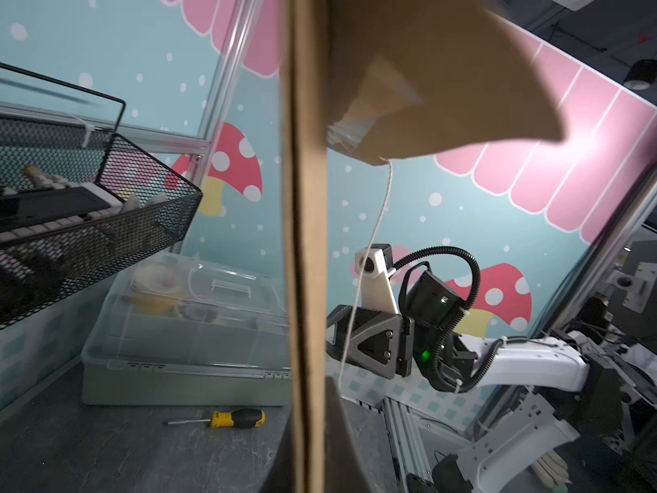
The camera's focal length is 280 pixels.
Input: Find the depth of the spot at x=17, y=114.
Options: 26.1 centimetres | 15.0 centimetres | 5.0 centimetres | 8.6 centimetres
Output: 26.1 centimetres
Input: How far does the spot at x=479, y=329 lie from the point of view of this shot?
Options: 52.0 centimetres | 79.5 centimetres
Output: 79.5 centimetres
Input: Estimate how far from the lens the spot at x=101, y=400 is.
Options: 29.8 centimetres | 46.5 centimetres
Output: 46.5 centimetres
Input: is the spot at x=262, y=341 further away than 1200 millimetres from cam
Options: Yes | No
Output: No
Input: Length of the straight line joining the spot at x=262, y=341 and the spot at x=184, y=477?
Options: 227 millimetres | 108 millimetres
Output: 227 millimetres
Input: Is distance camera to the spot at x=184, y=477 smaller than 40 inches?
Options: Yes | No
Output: Yes
